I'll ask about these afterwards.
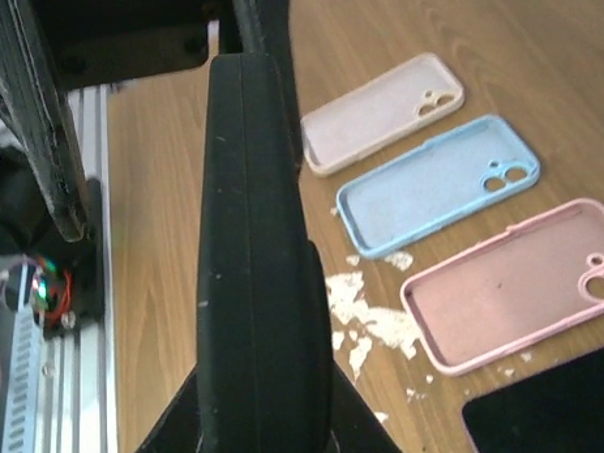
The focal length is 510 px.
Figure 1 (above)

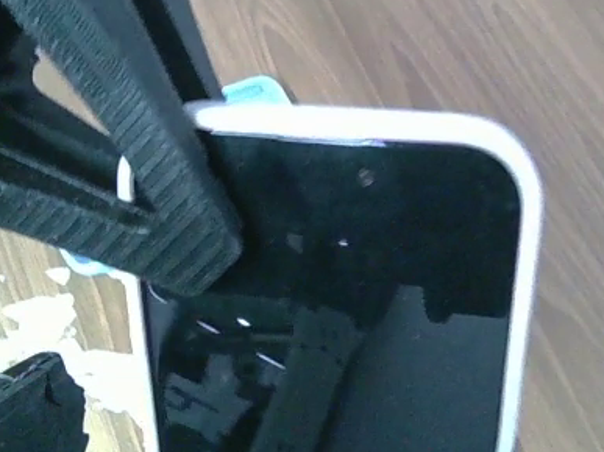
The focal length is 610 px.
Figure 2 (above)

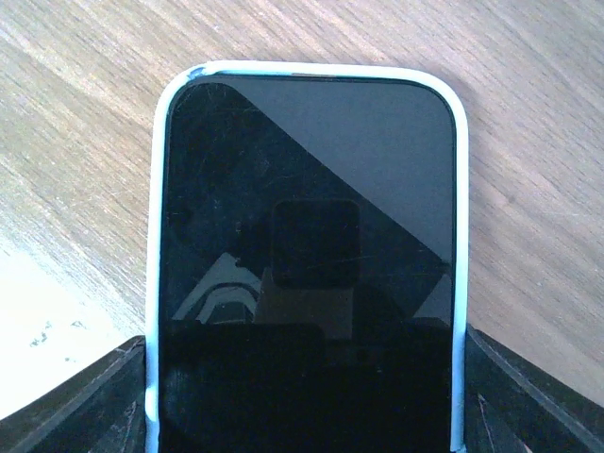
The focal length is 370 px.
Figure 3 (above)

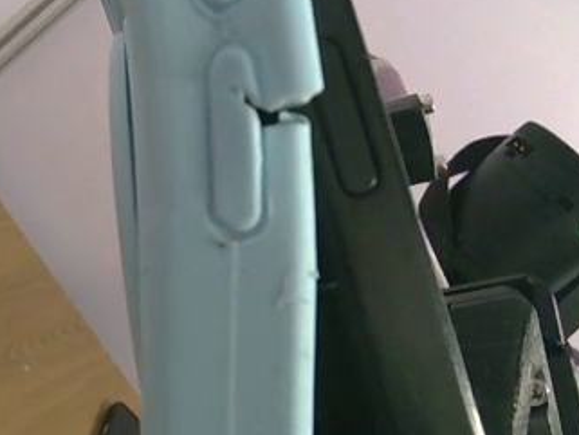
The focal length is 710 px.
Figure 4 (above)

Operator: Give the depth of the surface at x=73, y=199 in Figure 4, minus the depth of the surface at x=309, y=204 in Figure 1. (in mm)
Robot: 343 mm
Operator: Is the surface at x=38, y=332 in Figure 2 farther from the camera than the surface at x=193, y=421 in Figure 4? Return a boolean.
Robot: true
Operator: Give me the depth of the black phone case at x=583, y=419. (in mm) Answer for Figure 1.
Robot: 307 mm
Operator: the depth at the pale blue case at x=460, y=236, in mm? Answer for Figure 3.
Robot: 90 mm
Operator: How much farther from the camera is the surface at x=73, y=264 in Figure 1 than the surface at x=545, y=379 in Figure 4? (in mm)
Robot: 354 mm
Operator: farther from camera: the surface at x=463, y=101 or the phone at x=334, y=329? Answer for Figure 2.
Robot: the surface at x=463, y=101
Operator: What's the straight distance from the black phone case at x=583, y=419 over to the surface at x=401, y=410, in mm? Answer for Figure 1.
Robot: 106 mm
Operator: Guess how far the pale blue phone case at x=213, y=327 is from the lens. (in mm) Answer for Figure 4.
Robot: 54 mm
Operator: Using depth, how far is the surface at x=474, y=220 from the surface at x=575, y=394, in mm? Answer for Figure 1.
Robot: 139 mm
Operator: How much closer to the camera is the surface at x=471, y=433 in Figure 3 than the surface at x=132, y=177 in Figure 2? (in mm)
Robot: 29 mm
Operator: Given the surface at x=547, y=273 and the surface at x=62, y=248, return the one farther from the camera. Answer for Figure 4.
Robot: the surface at x=62, y=248
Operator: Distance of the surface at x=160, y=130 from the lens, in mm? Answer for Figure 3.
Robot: 89 mm
